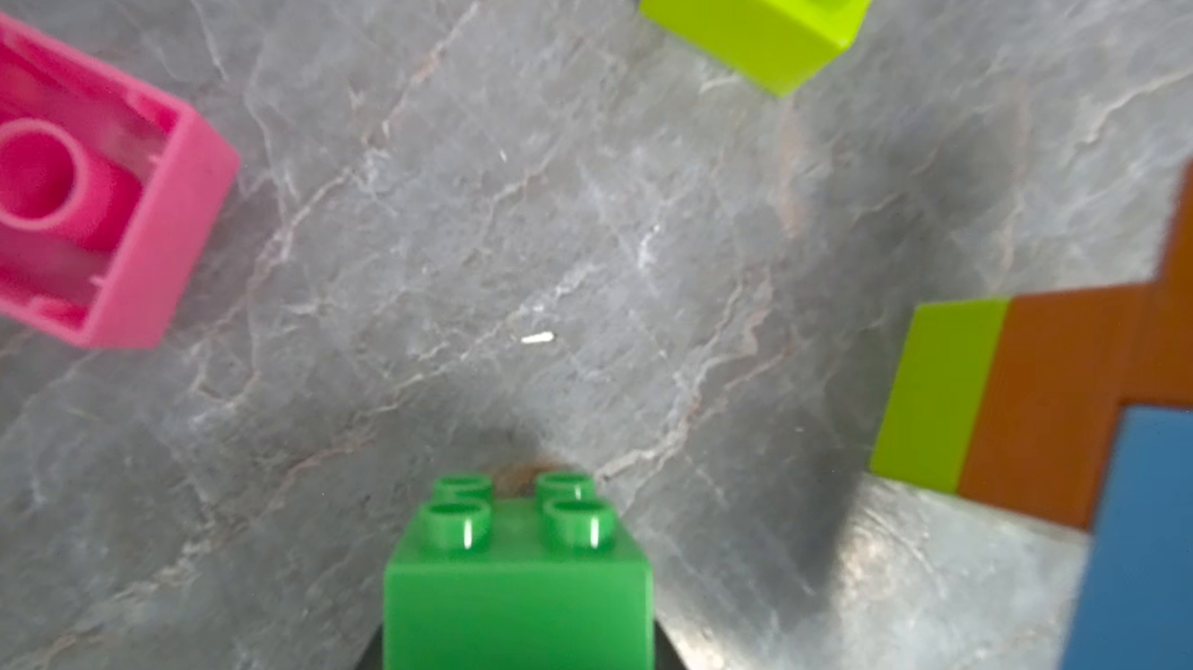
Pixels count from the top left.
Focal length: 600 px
**Question:** The orange brick @ <1049, 407> length? (in inches)
**Answer:** 1.2 in, roughly.

